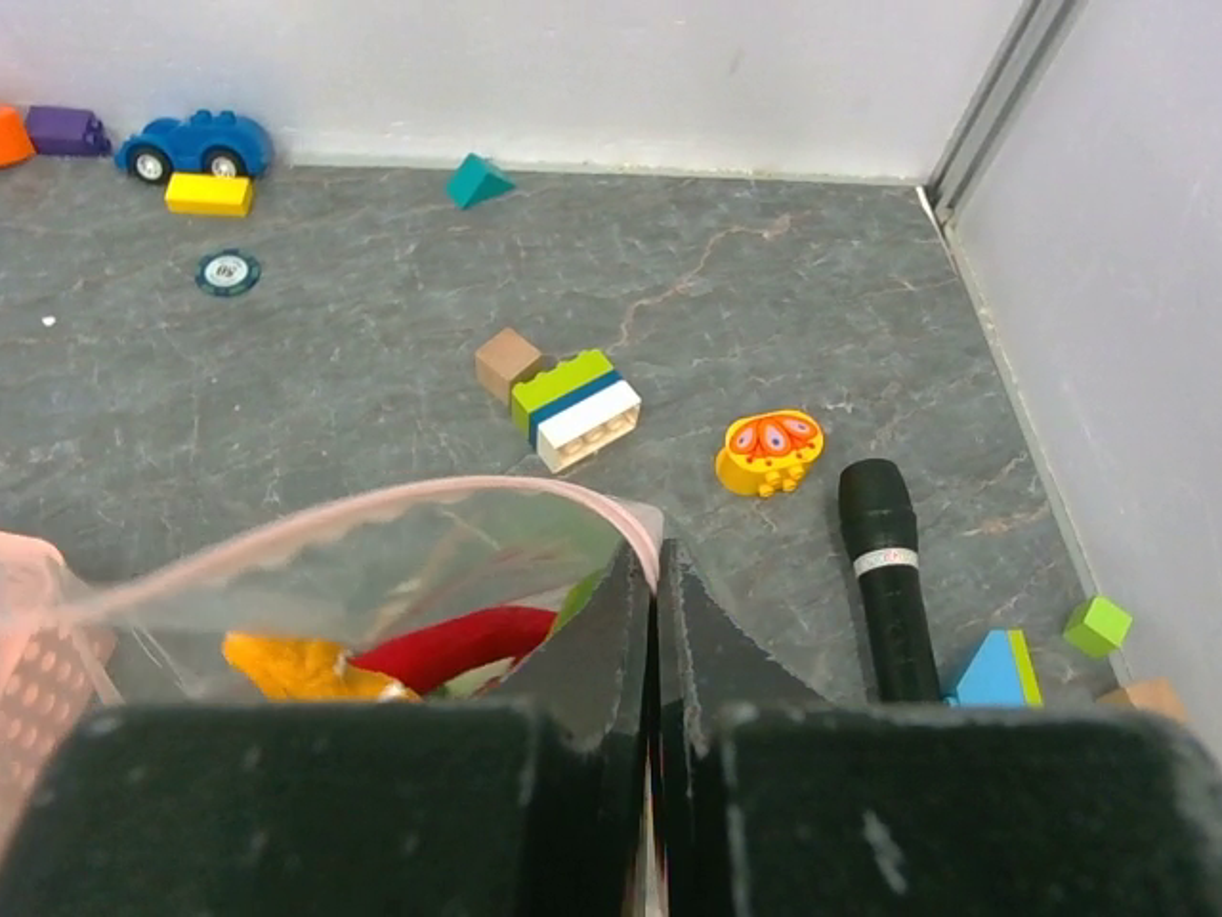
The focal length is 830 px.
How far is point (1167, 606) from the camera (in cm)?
50.5
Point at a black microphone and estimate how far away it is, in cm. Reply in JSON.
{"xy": [886, 577], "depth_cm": 46.9}
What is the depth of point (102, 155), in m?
0.589
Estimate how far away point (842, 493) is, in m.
0.504
